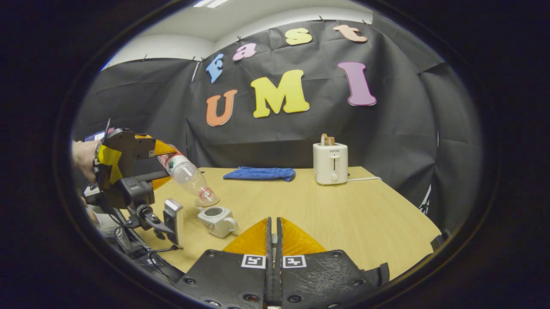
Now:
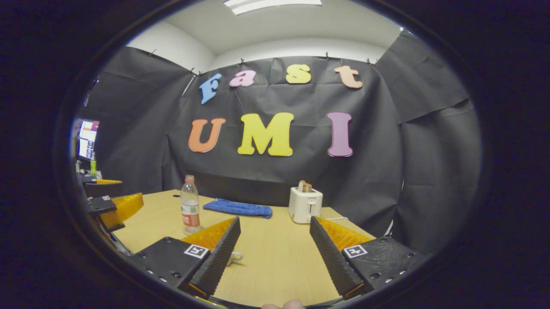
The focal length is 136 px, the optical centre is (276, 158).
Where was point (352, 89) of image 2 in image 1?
[357, 42]
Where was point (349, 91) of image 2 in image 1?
[355, 44]
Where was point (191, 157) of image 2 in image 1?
[211, 132]
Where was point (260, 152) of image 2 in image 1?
[276, 111]
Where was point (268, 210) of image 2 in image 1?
[289, 172]
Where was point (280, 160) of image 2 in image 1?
[298, 116]
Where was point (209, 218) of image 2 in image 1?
[226, 187]
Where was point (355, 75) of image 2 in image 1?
[356, 32]
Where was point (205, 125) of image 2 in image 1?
[218, 100]
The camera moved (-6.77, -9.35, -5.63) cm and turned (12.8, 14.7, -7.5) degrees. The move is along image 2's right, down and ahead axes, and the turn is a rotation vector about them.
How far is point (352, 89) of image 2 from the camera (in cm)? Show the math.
Match in image 1: (357, 42)
Lens distortion: too large to triangulate
Estimated depth ≈ 73.7 cm
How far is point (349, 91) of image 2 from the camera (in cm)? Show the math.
Match in image 1: (355, 44)
Lens distortion: too large to triangulate
Estimated depth ≈ 74.0 cm
